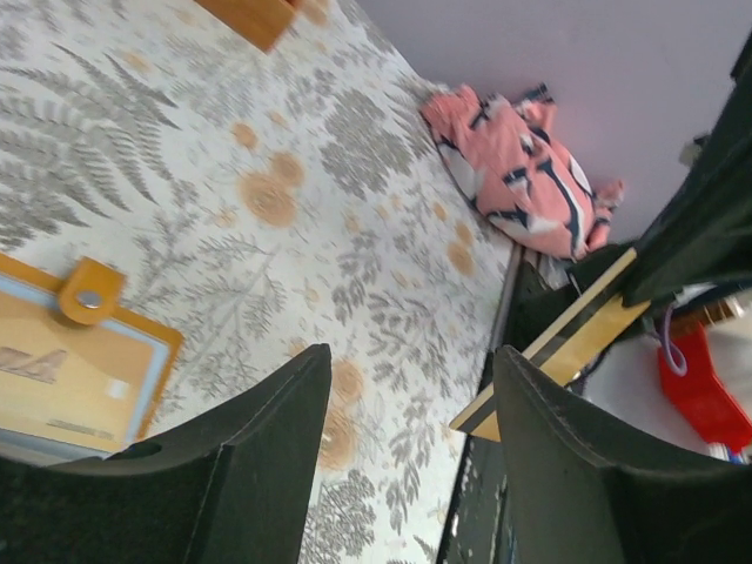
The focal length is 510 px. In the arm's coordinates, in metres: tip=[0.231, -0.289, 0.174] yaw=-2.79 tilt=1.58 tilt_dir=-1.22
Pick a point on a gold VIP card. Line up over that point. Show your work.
Gold VIP card: at (45, 376)
Going straight down, the gripper lands at: (183, 488)
Error right in the picture ≈ -0.075 m
Error up in the picture ≈ 0.025 m
Picture right, in the arm's axes = (cos(yaw), sin(yaw)) = (cos(-2.79), sin(-2.79)) = (-0.939, -0.344)
Picture up, in the arm's axes = (-sin(yaw), cos(yaw)) = (0.344, -0.939)
Move = error right × picture right + error up × picture up = -0.075 × (-0.939, -0.344) + 0.025 × (0.344, -0.939) = (0.079, 0.002) m
New position = tip + move = (0.231, -0.289) + (0.079, 0.002) = (0.310, -0.287) m
Distance to move = √(0.079² + 0.002²) = 0.079 m
Lined up before the move (within 0.02 m)? 0.079 ≥ 0.02, so no
